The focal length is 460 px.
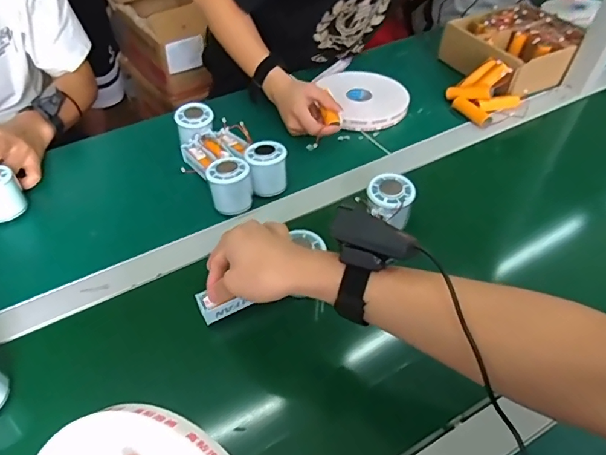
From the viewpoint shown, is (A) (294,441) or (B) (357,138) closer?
(A) (294,441)

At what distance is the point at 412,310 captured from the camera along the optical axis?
0.378 metres

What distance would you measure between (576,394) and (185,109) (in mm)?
591

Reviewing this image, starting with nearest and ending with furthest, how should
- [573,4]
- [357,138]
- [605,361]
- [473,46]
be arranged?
[605,361] → [357,138] → [473,46] → [573,4]

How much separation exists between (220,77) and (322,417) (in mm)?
728

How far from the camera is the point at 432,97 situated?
828 millimetres

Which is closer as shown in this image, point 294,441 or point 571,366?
point 571,366

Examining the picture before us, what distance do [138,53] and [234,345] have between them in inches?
40.31

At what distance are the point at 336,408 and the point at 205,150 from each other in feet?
1.278

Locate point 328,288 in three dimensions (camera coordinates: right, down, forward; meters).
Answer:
(0.022, 0.052, 0.399)

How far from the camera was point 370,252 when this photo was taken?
0.377 m

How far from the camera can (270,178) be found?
0.633m

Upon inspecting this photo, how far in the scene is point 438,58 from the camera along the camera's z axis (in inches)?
36.60

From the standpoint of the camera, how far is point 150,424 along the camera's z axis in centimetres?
22.9

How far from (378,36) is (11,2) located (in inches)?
42.70

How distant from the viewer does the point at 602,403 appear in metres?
0.318

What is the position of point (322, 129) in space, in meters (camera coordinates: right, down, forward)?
(0.028, -0.144, 0.686)

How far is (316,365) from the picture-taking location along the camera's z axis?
0.568 metres

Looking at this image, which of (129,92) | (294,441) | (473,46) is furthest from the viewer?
(129,92)

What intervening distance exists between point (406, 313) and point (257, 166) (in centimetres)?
30.8

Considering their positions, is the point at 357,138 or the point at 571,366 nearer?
the point at 571,366

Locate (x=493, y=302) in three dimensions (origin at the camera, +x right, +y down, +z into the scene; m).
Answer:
(0.141, 0.056, 0.358)

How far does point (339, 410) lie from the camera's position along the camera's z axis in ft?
1.858
